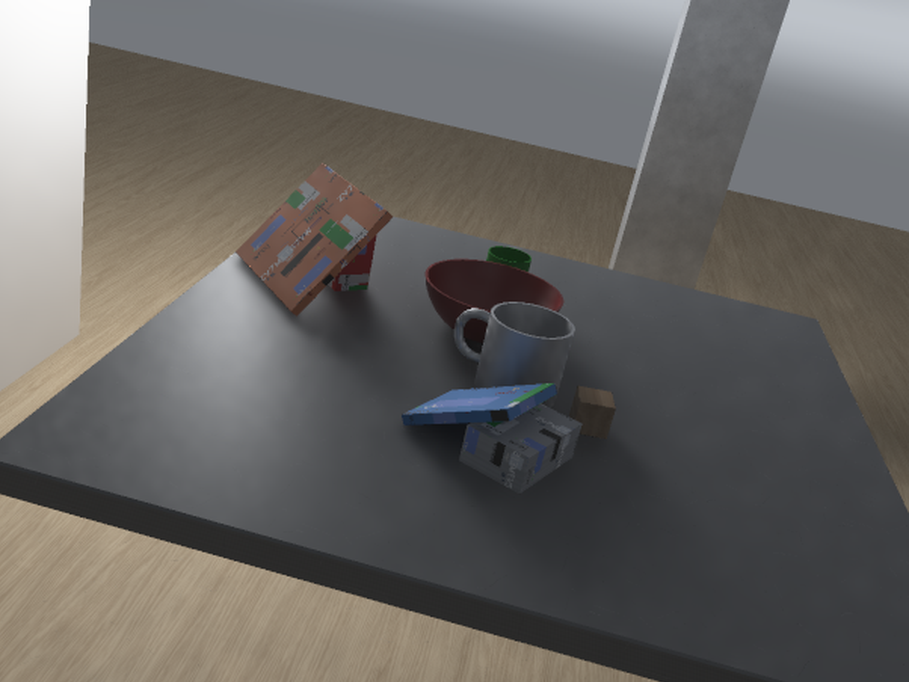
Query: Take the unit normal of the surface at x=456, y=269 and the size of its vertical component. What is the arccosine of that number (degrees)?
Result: 71
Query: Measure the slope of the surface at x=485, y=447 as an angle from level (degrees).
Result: 90
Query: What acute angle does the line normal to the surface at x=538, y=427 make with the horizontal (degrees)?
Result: 90
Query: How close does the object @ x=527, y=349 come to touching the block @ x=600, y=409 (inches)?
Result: 0.8
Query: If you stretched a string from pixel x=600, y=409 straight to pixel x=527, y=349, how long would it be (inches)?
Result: 3.5
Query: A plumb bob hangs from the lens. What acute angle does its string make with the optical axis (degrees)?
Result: 66
